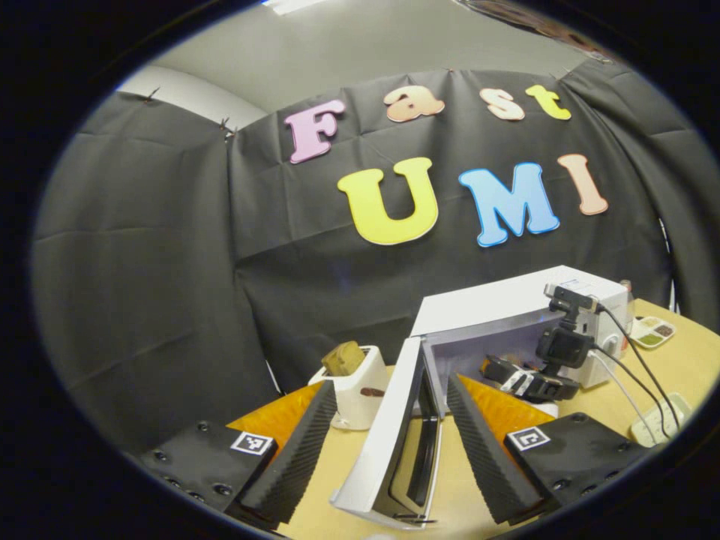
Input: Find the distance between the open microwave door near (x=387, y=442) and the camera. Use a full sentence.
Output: The open microwave door near (x=387, y=442) has a depth from the camera of 0.162 metres.
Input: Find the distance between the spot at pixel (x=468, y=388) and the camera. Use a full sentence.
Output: The spot at pixel (x=468, y=388) has a depth from the camera of 0.114 metres.
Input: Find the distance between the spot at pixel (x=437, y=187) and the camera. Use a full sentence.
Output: The spot at pixel (x=437, y=187) has a depth from the camera of 0.775 metres.
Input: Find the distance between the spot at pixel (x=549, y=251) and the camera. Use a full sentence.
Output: The spot at pixel (x=549, y=251) has a depth from the camera of 0.667 metres.
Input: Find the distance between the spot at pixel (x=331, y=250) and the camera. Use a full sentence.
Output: The spot at pixel (x=331, y=250) has a depth from the camera of 0.820 metres.
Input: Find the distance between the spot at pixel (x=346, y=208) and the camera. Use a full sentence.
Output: The spot at pixel (x=346, y=208) has a depth from the camera of 0.830 metres.
